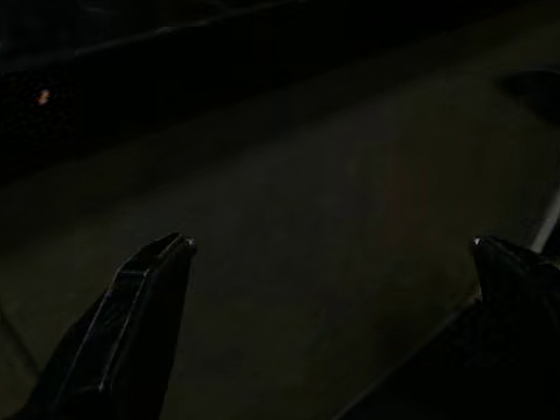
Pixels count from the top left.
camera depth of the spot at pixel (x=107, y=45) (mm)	212
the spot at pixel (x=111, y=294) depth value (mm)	84
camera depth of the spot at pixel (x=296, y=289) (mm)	465
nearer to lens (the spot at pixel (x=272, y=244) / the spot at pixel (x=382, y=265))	spot at pixel (x=272, y=244)
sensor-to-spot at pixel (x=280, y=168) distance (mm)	361
